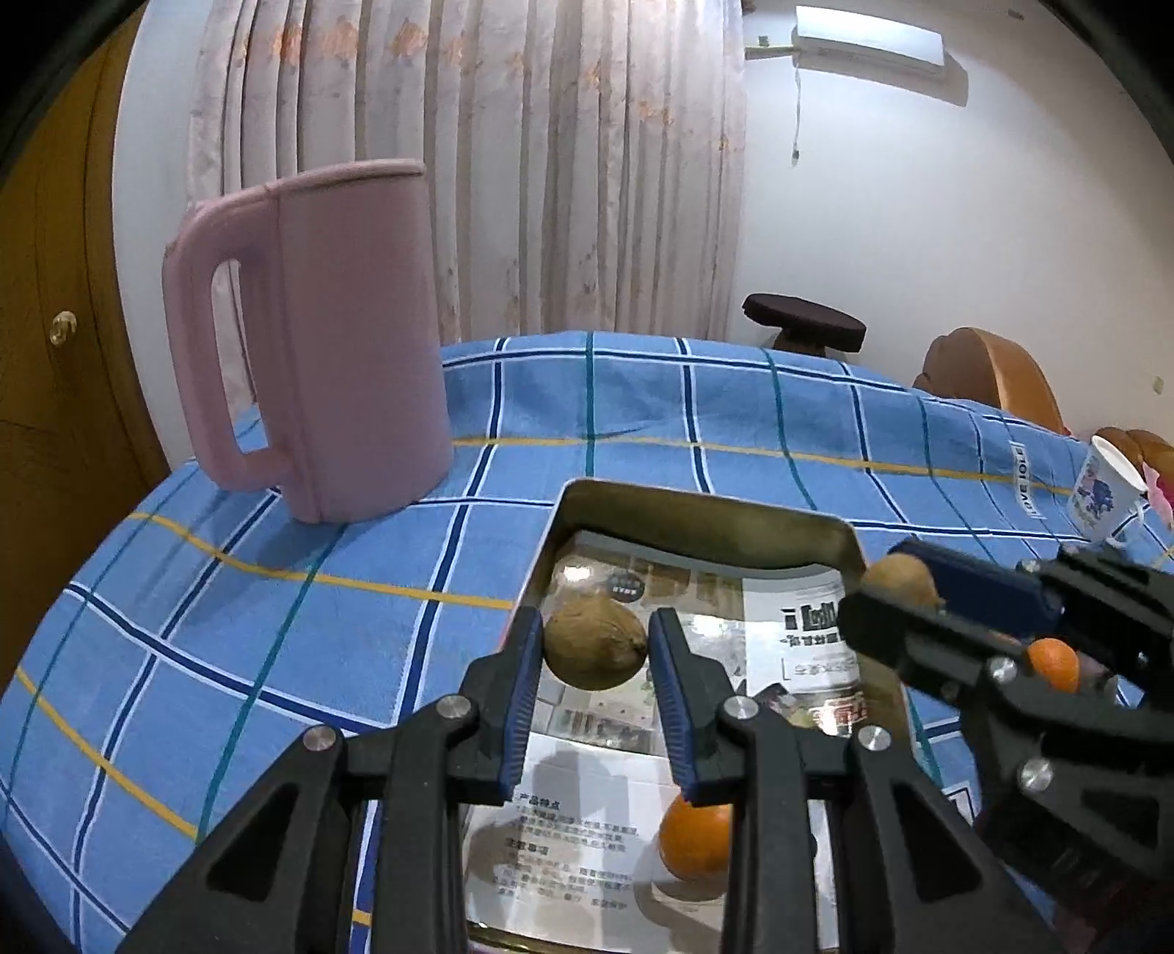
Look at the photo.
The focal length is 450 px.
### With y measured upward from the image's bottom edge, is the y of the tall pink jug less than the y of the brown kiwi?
no

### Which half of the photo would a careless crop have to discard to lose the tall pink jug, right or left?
left

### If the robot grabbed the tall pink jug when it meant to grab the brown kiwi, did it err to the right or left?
left

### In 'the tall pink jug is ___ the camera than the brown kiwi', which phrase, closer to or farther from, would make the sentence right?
farther from

